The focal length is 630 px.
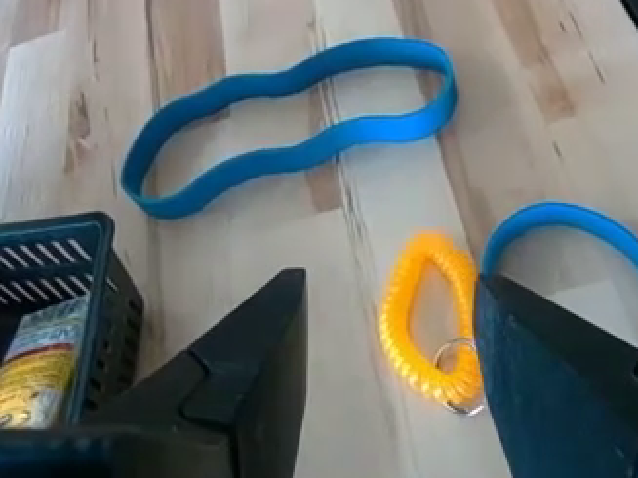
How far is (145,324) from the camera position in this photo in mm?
261

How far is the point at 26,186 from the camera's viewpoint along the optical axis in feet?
1.030

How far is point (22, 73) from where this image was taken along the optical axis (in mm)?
354

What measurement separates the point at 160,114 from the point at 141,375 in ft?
0.396

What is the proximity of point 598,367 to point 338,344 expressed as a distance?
0.168 meters

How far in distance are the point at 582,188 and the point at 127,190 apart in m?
0.190

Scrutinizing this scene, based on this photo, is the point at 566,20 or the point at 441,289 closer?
the point at 441,289

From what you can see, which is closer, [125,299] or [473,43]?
[125,299]

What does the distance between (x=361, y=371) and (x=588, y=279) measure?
8.6cm

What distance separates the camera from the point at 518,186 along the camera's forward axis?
0.798 feet

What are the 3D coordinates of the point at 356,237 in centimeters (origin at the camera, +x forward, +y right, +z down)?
(25.2, 1.5, -0.1)

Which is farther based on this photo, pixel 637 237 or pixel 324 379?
pixel 324 379

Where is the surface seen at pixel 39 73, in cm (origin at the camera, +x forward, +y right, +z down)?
(35.0, -15.6, -9.3)

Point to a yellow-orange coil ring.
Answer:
(430, 330)

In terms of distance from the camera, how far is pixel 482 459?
0.206 meters

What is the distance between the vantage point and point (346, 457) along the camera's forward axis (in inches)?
8.56

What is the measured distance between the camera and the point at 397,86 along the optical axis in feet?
0.916

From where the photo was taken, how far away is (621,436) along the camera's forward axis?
0.203 ft
